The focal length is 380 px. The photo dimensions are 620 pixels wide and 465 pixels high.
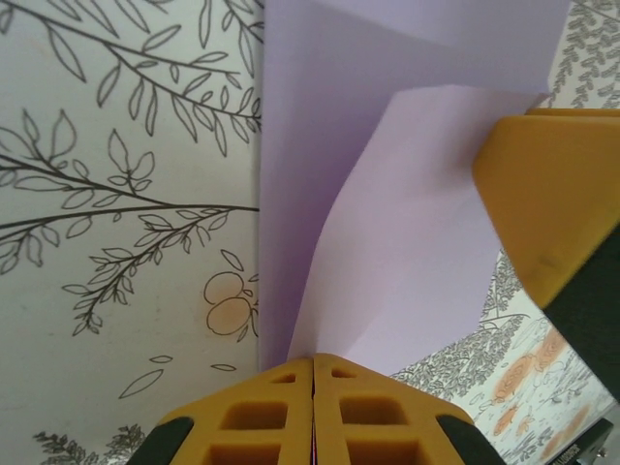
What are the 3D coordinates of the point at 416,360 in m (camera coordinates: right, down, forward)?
(0.040, 0.046, 0.137)

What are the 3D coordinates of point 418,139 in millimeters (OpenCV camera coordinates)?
(27, -22, 91)

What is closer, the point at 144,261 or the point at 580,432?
the point at 144,261

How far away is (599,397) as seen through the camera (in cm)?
34.4

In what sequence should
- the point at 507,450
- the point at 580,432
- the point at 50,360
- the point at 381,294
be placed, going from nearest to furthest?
the point at 50,360
the point at 381,294
the point at 507,450
the point at 580,432

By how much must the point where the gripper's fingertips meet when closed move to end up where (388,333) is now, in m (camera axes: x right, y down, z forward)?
(0.024, -0.003, 0.027)

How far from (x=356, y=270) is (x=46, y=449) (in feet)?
0.249

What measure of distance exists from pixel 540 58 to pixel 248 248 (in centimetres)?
10.1

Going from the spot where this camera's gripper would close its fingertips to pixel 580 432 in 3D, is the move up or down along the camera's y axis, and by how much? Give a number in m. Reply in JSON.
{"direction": "down", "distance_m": 0.156}

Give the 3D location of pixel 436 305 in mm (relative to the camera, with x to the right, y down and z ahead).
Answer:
(45, 25, 130)

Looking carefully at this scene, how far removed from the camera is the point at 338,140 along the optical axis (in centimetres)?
8.2

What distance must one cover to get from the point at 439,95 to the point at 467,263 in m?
0.065

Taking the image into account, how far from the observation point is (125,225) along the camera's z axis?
6.5 centimetres

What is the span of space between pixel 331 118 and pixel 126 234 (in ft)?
0.150

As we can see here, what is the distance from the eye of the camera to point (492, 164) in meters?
0.085

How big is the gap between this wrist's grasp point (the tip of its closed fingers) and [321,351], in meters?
0.011

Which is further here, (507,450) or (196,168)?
(507,450)

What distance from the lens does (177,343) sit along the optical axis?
0.261 ft

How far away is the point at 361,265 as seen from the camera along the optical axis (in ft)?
0.333

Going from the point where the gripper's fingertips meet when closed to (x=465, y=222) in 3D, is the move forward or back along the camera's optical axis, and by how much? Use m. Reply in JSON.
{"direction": "forward", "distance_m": 0.024}

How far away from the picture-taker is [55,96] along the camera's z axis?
0.175ft

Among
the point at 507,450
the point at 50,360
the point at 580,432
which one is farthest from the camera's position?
the point at 580,432

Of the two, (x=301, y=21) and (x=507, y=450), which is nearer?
(x=301, y=21)

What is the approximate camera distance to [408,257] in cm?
11.1

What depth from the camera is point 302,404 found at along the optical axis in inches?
2.66

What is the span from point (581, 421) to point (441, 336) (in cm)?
31.6

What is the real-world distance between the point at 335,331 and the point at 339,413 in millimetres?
41
